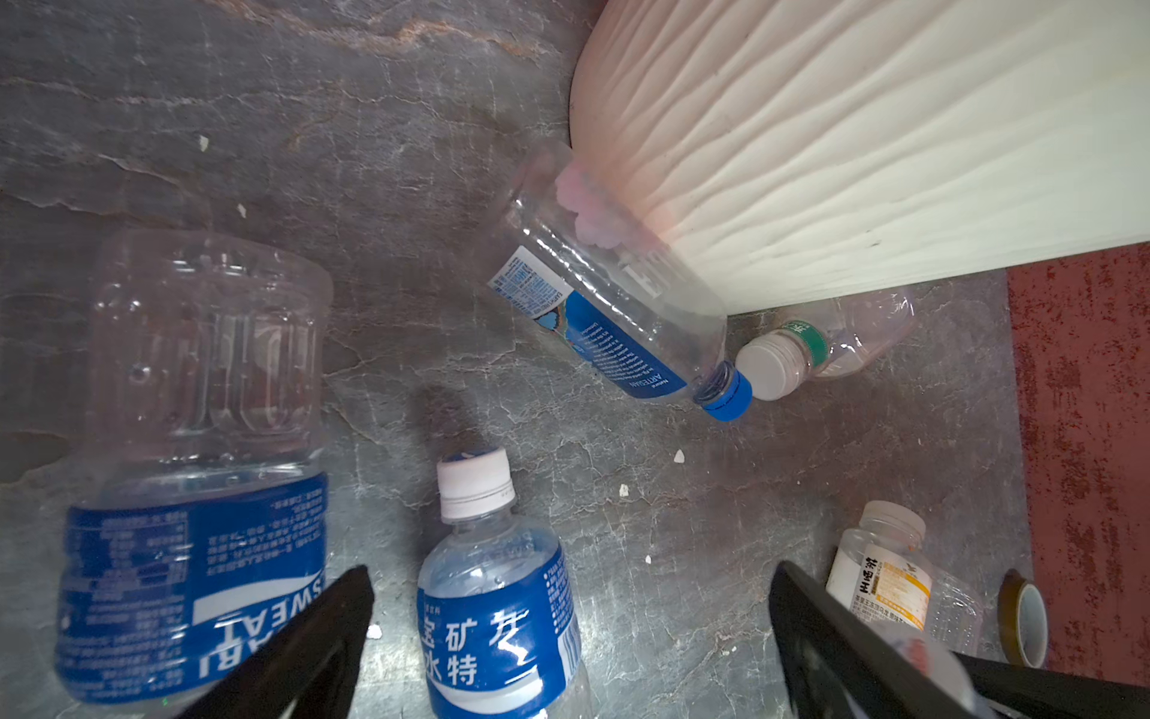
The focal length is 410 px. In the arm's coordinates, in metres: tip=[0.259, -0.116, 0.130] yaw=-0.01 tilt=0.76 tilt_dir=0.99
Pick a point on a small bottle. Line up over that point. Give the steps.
Small bottle: pixel (499, 598)
Going straight down, the gripper lands at: (477, 522)
Offset right in the image: about 0.004 m
Offset up in the image: about -0.022 m
Image right, in the arm's axes = (cos(yaw), sin(yaw)) = (cos(-0.01), sin(-0.01)) = (1.000, -0.010)
Image up, in the arm's axes = (-sin(yaw), cos(yaw)) = (0.010, 1.000)
Move = offset right * image right + offset up * image up = 0.004 * (1.000, -0.010) + (-0.022) * (0.010, 1.000) = (0.004, -0.022) m
Target = tip + move = (0.259, -0.116) + (0.004, -0.022) = (0.263, -0.138) m
Distance to move = sqrt(0.004^2 + (-0.022)^2) = 0.022 m
Lined up before moving (within 0.02 m)? 0.022 >= 0.02, so no
